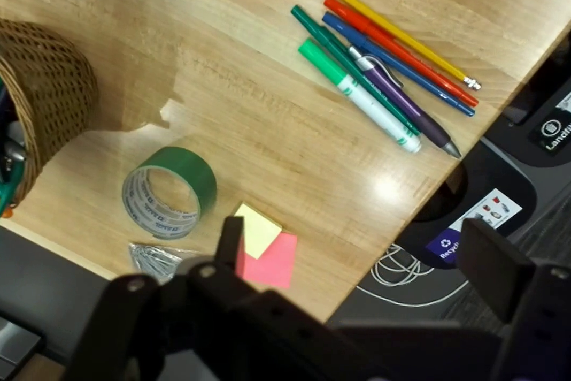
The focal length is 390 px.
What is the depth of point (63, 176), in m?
0.45
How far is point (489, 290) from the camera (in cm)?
13.7
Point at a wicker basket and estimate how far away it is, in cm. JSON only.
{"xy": [43, 68], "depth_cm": 32.1}
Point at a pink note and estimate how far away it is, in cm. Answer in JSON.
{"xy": [267, 270], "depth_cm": 45.5}
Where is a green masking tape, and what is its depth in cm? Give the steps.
Location: (169, 223)
Endpoints: (138, 224), (203, 159)
Size in pixels = sqrt((203 - 138)^2 + (224 - 159)^2) = 92 px
True size: about 9.5 cm
Distance from the camera = focal length * true size / size in pixels = 390 * 9.5 / 92 = 40.3 cm
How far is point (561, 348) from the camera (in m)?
0.08
